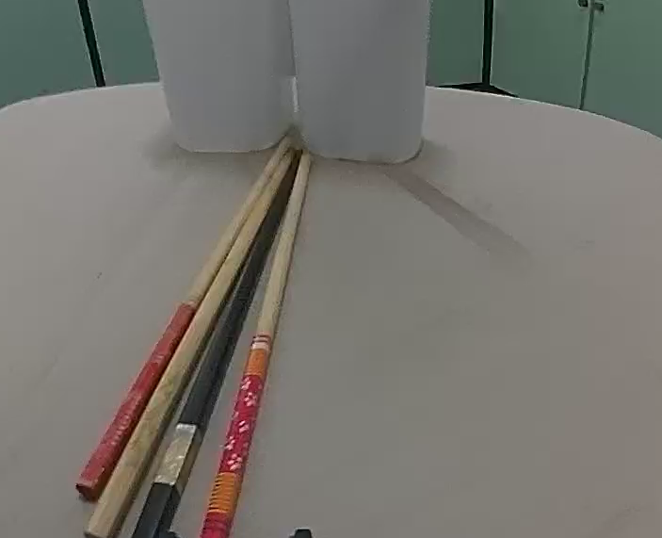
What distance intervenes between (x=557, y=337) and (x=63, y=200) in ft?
0.815

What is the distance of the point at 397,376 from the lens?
172 mm

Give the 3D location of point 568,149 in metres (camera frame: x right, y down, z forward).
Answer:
(0.150, -0.081, 0.341)

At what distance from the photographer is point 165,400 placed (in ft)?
0.517

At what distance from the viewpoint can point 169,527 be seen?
126mm

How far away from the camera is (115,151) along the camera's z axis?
0.340 m

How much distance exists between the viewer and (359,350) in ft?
0.597

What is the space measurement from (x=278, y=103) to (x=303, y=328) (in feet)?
0.537

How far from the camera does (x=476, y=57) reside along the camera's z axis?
2.060 m

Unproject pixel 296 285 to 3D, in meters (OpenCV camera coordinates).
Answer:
(-0.013, 0.006, 0.212)

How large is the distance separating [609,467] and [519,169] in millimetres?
199

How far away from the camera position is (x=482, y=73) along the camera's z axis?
6.903 feet

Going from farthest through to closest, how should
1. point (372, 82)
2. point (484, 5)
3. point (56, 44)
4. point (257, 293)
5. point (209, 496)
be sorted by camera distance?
point (484, 5), point (56, 44), point (372, 82), point (257, 293), point (209, 496)

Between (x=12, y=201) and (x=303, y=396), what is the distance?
0.748 ft

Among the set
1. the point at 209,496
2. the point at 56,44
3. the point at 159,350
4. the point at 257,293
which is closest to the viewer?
the point at 209,496

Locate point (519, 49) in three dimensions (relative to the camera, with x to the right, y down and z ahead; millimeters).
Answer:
(691, -812, 1918)

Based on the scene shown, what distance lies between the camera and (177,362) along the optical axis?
0.561 ft

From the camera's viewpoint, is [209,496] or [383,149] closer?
[209,496]

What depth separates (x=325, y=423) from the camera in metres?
0.156

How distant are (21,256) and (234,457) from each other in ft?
0.538

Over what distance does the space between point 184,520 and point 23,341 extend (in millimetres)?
103

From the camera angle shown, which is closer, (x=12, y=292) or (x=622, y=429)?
(x=622, y=429)

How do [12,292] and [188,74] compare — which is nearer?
[12,292]
